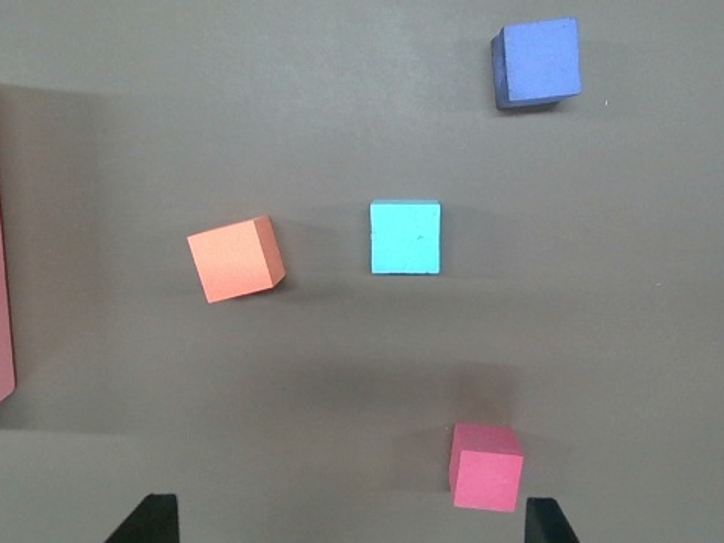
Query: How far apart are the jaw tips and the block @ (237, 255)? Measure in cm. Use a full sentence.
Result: From the fingertips, the distance to the block @ (237, 255) comes to 36.6 centimeters.
